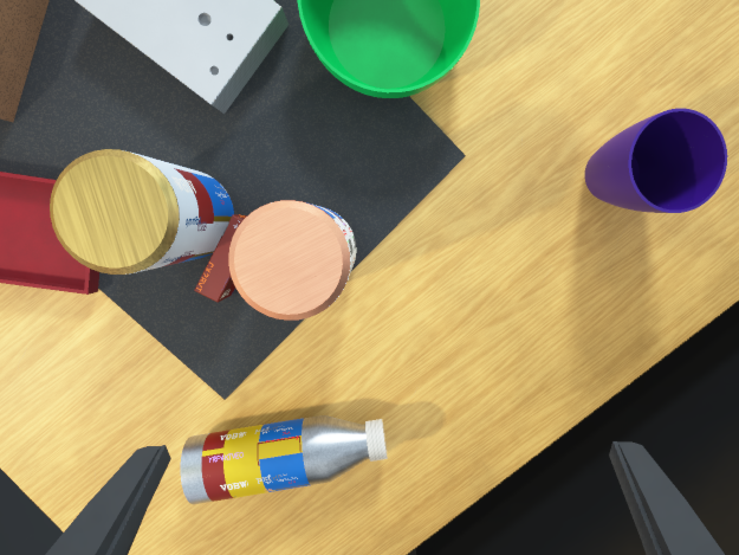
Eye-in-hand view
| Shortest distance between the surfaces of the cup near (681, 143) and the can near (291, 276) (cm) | 17.7 |
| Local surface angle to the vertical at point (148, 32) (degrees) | 90 |
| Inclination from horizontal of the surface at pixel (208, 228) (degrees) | 90 |
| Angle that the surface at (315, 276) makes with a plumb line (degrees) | 90 |
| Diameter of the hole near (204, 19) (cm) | 0.9 |
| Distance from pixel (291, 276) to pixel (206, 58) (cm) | 17.8 |
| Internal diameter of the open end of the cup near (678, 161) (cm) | 6.0 |
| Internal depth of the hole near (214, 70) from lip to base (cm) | 0.4 |
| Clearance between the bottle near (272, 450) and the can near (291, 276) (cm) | 9.4 |
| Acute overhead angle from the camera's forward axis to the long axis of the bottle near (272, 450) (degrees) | 80 |
